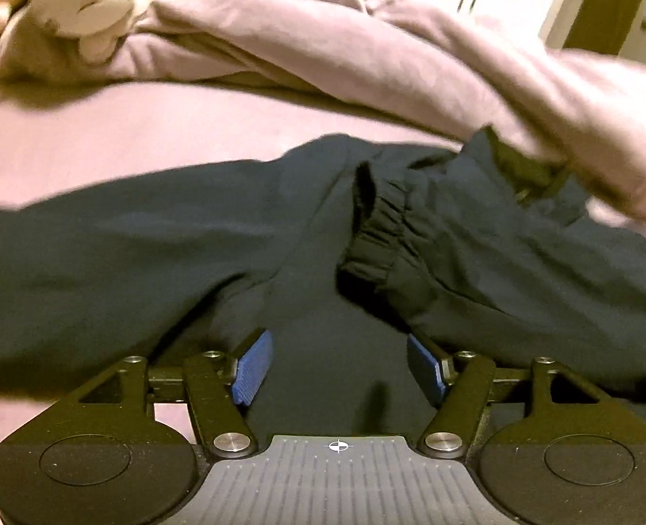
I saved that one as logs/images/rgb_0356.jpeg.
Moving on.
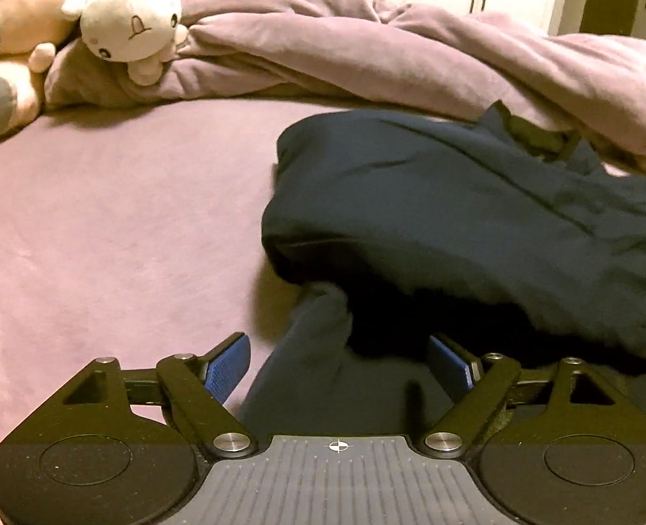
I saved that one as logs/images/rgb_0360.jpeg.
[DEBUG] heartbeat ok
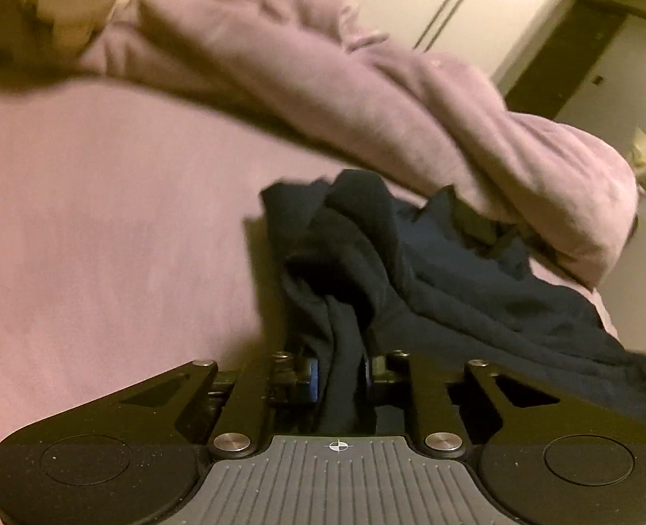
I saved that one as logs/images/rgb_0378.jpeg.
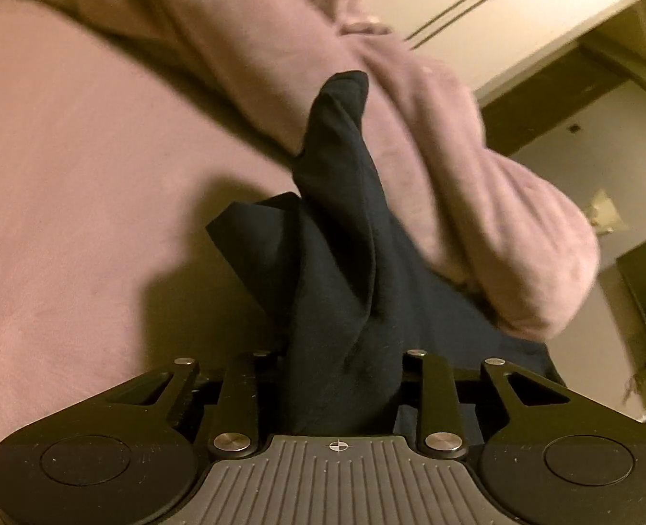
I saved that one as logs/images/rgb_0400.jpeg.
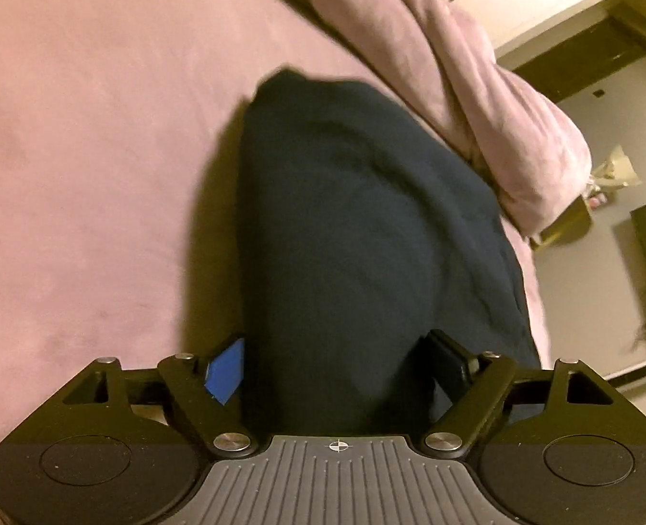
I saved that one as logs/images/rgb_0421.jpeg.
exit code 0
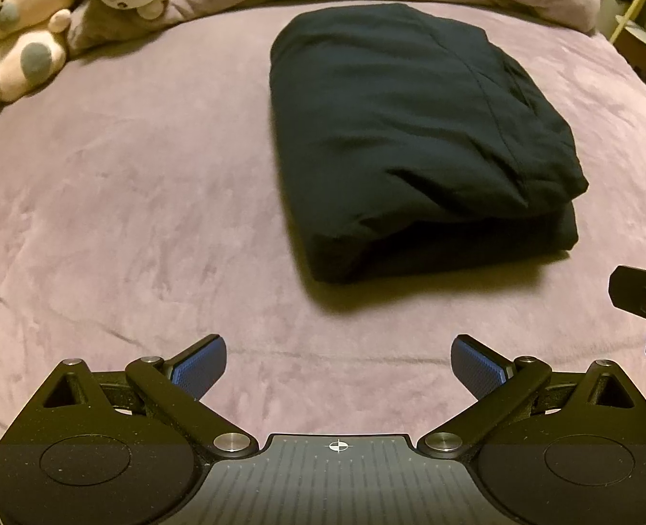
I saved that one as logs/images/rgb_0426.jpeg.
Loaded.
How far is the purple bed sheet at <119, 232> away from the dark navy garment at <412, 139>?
The 3D distance between the purple bed sheet at <119, 232> and the dark navy garment at <412, 139> comes to 31.9 cm.

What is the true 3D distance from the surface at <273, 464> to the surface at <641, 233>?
In the real scene, the surface at <273, 464> and the surface at <641, 233> are separated by 45.4 cm, point to point.

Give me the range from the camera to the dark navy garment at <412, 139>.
The z-distance from the camera to the dark navy garment at <412, 139> is 23.1 cm.

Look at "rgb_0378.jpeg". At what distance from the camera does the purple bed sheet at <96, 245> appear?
The distance between the camera and the purple bed sheet at <96, 245> comes out to 22.7 cm.

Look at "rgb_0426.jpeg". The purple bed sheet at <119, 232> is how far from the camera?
The purple bed sheet at <119, 232> lies at roughly 35.6 cm from the camera.

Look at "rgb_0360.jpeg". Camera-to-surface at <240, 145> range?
The photo places the surface at <240, 145> at a depth of 39.6 cm.

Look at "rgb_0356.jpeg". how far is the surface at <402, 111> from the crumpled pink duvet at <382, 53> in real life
distance from the crumpled pink duvet at <382, 53> to the surface at <402, 111> is roughly 8.1 cm

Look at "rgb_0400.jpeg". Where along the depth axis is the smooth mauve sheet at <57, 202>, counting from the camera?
The camera is separated from the smooth mauve sheet at <57, 202> by 17.8 cm.

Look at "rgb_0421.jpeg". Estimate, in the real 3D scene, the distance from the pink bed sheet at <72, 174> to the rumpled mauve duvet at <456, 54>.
The direct distance between the pink bed sheet at <72, 174> and the rumpled mauve duvet at <456, 54> works out to 58.0 cm.

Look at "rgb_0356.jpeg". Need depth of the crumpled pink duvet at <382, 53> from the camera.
The distance between the camera and the crumpled pink duvet at <382, 53> comes out to 38.6 cm.

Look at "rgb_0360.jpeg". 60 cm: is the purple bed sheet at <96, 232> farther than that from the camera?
no

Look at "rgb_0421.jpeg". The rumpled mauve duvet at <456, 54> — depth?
From where the picture was taken, the rumpled mauve duvet at <456, 54> is about 49.9 cm away.

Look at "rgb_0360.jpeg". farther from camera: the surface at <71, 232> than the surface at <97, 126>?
no

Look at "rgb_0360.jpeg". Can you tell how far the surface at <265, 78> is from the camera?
From the lens, the surface at <265, 78> is about 49.6 cm away.

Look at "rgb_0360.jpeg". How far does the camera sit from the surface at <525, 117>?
In camera coordinates, the surface at <525, 117> has a depth of 45.2 cm.

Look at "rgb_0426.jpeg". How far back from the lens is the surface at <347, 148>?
The photo places the surface at <347, 148> at a depth of 24.4 cm.

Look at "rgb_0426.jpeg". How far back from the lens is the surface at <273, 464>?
Judging by eye, the surface at <273, 464> is 5.4 cm from the camera.

